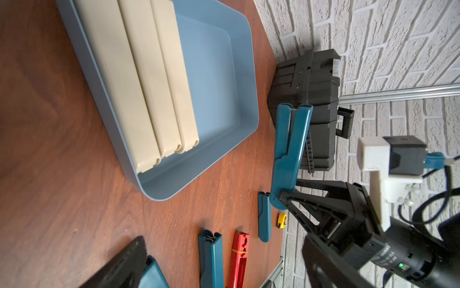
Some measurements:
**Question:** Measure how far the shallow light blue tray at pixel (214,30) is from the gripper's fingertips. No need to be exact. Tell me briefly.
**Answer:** I estimate 30 centimeters.

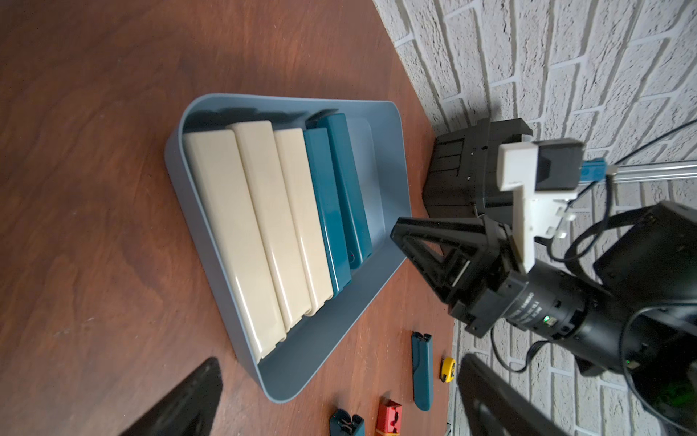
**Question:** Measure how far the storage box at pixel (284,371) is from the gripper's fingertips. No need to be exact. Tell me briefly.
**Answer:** I estimate 12 centimeters.

